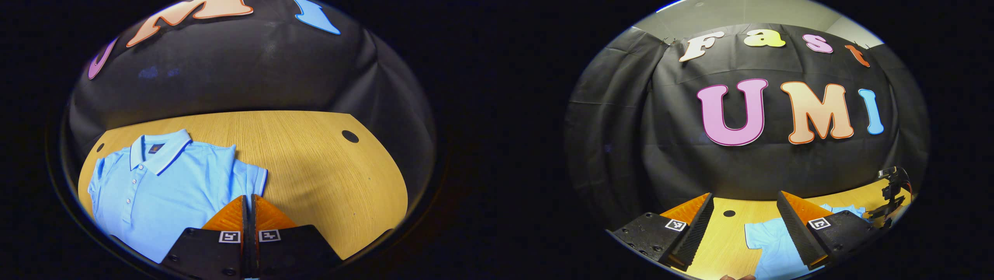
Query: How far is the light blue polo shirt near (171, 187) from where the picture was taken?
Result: 15.5 centimeters.
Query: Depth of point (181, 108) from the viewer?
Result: 30.5 centimeters.
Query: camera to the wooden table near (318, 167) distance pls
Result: 18.7 centimeters.
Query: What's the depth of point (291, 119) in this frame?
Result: 30.8 centimeters.
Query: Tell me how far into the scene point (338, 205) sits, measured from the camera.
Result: 12.7 centimeters.
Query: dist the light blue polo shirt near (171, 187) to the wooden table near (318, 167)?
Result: 24.7 centimeters.
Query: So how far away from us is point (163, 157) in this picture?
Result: 19.8 centimeters.
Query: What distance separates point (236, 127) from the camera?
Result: 27.6 centimeters.
